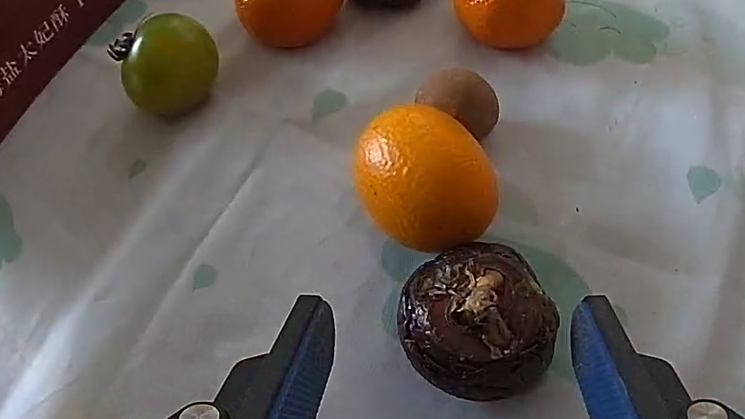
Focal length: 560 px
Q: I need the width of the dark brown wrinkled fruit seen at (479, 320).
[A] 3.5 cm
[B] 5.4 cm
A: [A] 3.5 cm
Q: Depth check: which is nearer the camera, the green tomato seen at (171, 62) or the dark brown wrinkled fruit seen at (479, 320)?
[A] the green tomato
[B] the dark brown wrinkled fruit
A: [B] the dark brown wrinkled fruit
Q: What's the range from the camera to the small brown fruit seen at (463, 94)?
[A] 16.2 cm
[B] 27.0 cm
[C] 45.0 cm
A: [A] 16.2 cm
